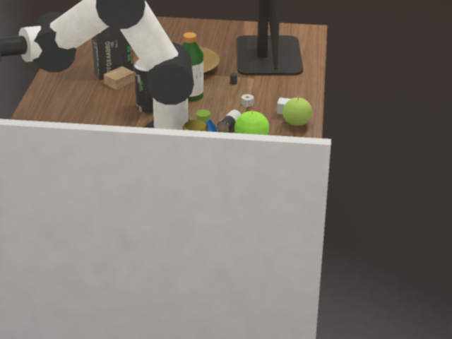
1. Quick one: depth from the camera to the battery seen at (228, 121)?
approx. 2.21 m
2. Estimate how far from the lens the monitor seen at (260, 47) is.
approx. 2.52 m
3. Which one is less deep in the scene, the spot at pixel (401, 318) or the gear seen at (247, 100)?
the gear seen at (247, 100)
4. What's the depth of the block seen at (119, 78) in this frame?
approx. 2.39 m
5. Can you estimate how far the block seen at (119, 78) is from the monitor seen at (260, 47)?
approx. 0.38 m
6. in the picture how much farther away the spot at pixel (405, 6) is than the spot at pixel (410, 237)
approx. 1.52 m
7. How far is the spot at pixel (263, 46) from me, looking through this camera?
approx. 2.51 m
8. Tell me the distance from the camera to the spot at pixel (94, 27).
approx. 2.03 m
